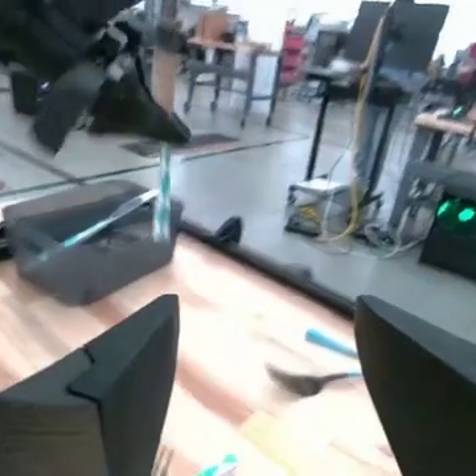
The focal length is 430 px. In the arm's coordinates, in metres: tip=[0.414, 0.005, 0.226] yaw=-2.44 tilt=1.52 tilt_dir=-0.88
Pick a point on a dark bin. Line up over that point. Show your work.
Dark bin: pixel (90, 251)
Where the gripper would land: below the picture
Error right in the picture: about -0.151 m
Error up in the picture: about 0.328 m
Picture right, in the arm's axes = (cos(yaw), sin(yaw)) = (cos(-2.44), sin(-2.44)) = (-0.764, -0.645)
Picture up, in the arm's axes = (-sin(yaw), cos(yaw)) = (0.645, -0.764)
Move = error right * picture right + error up * picture up = -0.151 * (-0.764, -0.645) + 0.328 * (0.645, -0.764) = (0.327, -0.153) m
Target = tip + move = (0.414, 0.005) + (0.327, -0.153) = (0.741, -0.148) m
Distance to move = sqrt(0.327^2 + (-0.153)^2) = 0.361 m
Already lined up (within 0.02 m)? 0.361 >= 0.02, so no
